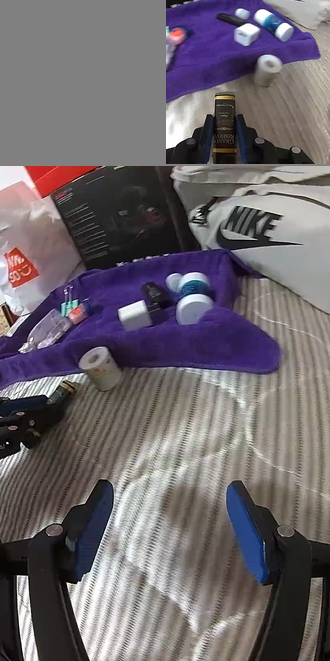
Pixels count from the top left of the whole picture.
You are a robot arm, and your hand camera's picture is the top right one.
the striped bed seen at (x=305, y=88)/the spot at (x=259, y=48) closer to camera = the spot at (x=259, y=48)
the white paper roll seen at (x=267, y=69)/the spot at (x=220, y=109) closer to camera = the spot at (x=220, y=109)
the spot at (x=199, y=104)/the spot at (x=284, y=20) closer to camera = the spot at (x=199, y=104)
the spot at (x=283, y=24)/the spot at (x=174, y=90) closer to camera = the spot at (x=174, y=90)
the spot at (x=250, y=145) camera range = 7.7 centimetres
the striped bed seen at (x=305, y=88) ↔ the white paper roll seen at (x=267, y=69) distance = 7.8 centimetres
